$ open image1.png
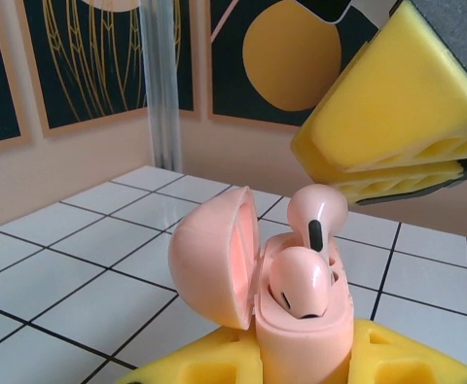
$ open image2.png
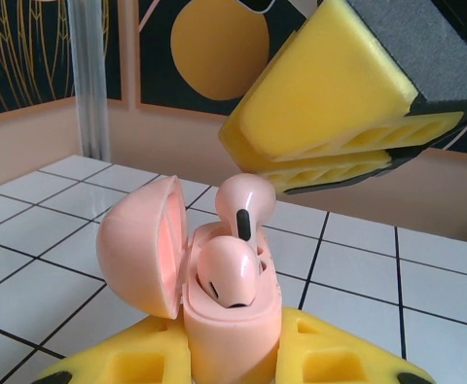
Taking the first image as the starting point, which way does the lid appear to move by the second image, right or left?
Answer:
Left.
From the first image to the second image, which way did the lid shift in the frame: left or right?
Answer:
Left.
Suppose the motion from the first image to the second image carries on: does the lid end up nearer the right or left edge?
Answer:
Left.
